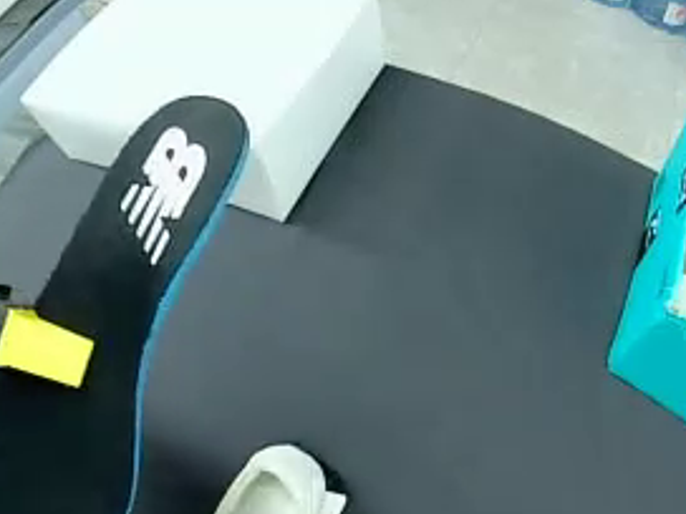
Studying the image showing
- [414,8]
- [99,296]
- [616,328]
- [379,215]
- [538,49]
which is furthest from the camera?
[414,8]

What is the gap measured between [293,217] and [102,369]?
426 mm

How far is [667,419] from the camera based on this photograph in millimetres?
472

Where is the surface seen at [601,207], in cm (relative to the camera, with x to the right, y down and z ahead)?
(31.6, -7.8, 59.8)

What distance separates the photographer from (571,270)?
560 mm

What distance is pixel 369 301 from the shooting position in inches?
21.98

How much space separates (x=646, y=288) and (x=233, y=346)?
433 mm

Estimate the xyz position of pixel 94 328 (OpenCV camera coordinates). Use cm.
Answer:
(-10.5, 2.8, 20.7)

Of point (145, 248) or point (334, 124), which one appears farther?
point (334, 124)

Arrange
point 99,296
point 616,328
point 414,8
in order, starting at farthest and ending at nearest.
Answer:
point 414,8, point 616,328, point 99,296

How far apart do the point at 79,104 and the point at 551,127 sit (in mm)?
588

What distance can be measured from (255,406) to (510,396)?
0.844 feet

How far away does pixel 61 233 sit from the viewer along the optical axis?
65.4 centimetres

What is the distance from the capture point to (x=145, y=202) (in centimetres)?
21.7

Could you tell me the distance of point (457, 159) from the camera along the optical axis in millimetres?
643

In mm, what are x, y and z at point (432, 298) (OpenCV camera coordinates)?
(94, 41, 554)

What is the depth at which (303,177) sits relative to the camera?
0.62 m

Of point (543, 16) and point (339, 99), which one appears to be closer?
point (339, 99)

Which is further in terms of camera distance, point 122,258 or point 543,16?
point 543,16

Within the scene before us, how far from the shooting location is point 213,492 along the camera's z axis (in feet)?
1.54

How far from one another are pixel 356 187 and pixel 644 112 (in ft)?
5.50

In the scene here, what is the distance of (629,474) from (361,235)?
38.2 cm

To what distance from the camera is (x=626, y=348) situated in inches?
18.12
